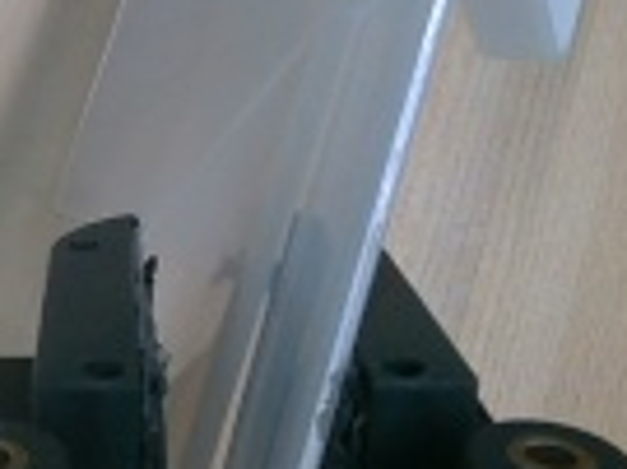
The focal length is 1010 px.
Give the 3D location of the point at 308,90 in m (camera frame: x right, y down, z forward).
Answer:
(-0.001, -0.011, 0.082)

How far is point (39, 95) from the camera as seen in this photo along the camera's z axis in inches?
6.73

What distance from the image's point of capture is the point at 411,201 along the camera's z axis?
0.626 feet

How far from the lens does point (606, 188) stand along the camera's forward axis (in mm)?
205

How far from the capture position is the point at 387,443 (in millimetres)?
66

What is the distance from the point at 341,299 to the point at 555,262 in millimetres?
136

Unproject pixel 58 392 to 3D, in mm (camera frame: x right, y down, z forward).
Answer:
(-16, 10, 63)

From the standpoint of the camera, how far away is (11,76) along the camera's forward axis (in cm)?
17.0

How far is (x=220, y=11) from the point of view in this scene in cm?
8.6

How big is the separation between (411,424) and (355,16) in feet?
0.11

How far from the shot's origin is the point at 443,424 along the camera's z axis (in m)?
0.07

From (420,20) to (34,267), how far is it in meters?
0.10

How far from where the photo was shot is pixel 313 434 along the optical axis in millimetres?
65

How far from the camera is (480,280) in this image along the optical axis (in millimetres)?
192

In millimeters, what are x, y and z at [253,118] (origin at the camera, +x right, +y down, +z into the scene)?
(-6, -10, 88)

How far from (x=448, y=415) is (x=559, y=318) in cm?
13.2

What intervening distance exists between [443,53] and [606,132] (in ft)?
0.12
